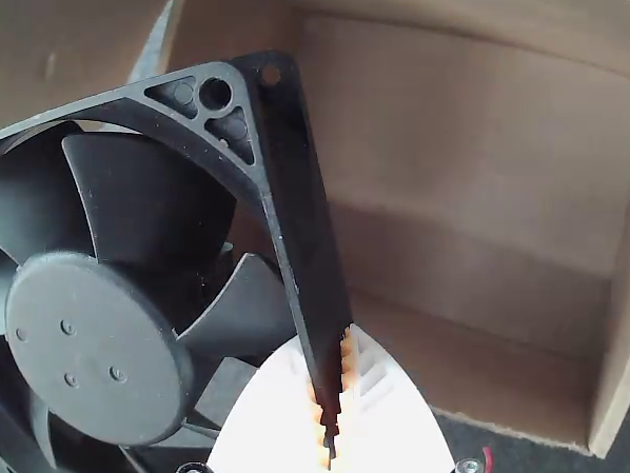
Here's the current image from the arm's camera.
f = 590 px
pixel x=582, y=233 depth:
22 centimeters.
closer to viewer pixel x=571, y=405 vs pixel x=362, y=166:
Pixel x=571, y=405.
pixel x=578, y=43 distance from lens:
18 centimeters.
